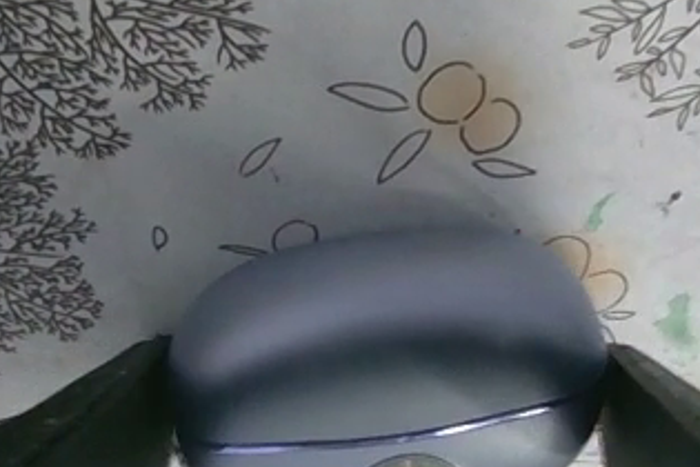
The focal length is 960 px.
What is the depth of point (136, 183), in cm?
13.1
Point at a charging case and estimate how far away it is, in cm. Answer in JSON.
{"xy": [390, 356], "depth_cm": 12.1}
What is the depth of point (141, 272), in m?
0.140
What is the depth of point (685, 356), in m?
0.169
